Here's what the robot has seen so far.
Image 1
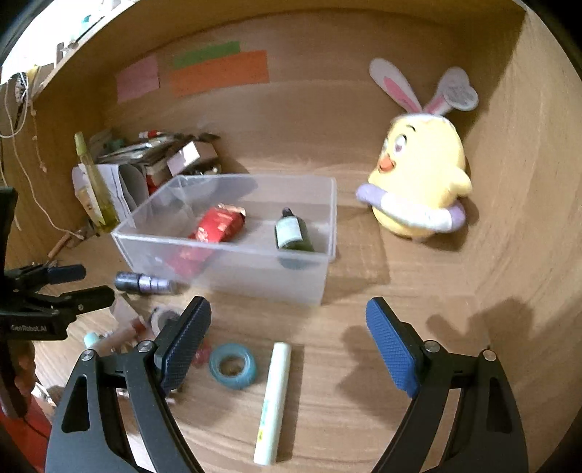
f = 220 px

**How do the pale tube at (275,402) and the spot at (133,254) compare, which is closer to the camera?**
the pale tube at (275,402)

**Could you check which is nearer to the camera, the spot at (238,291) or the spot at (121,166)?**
the spot at (238,291)

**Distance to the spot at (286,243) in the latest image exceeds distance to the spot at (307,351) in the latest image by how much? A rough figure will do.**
59 millimetres

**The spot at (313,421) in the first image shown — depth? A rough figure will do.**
133 millimetres

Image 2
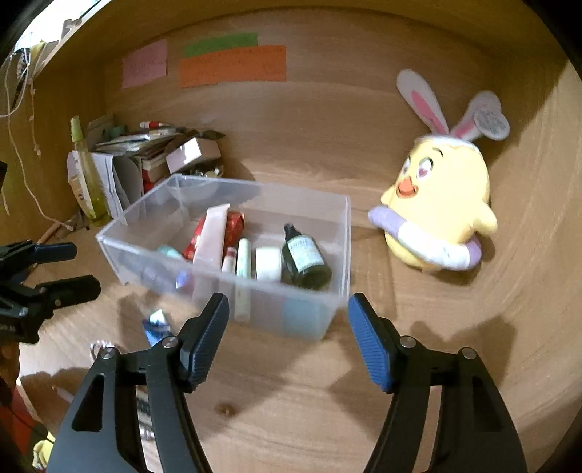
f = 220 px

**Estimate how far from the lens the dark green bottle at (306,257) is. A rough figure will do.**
223 millimetres

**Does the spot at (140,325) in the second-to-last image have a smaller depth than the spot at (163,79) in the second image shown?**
yes

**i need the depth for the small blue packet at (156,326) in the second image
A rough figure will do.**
187 millimetres

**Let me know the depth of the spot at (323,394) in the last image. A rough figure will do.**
155 millimetres

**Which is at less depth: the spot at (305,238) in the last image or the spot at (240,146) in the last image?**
the spot at (305,238) in the last image

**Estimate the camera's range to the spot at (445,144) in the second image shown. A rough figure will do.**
194 millimetres

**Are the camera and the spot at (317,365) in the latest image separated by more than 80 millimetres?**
yes

